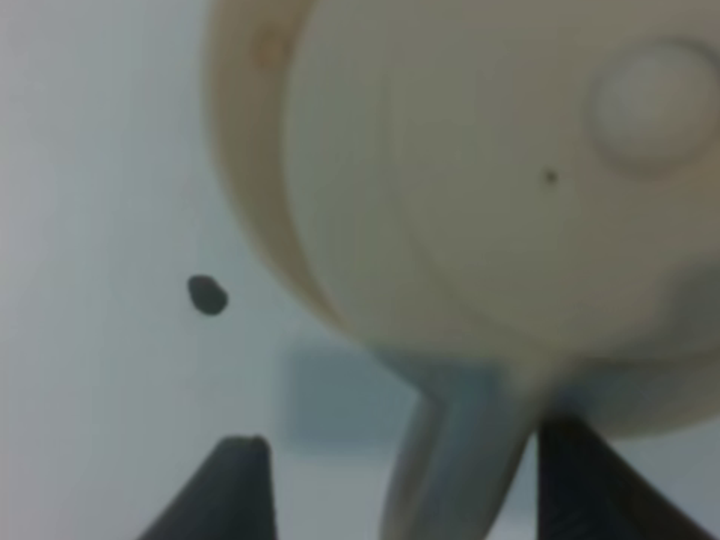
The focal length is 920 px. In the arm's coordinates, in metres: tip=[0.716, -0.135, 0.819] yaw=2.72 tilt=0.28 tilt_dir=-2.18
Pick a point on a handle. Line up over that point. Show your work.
Handle: pixel (461, 486)
Where the gripper would land: (353, 349)
Offset right in the picture ≈ 0.010 m
Offset up in the picture ≈ -0.005 m
Picture right, in the arm's axes = (cos(yaw), sin(yaw)) = (cos(2.72), sin(2.72)) = (-0.912, 0.409)
Picture up, in the arm's axes = (-sin(yaw), cos(yaw)) = (-0.409, -0.912)
Move = offset right × picture right + offset up × picture up = 0.010 × (-0.912, 0.409) + (-0.005) × (-0.409, -0.912) = (-0.007, 0.009) m
Target = tip + move = (0.716, -0.135) + (-0.007, 0.009) = (0.709, -0.126) m
Length of the move = √((-0.007)² + 0.009²) = 0.011 m
Lined up to begin with (within 0.02 m)? 0.011 < 0.02, so yes
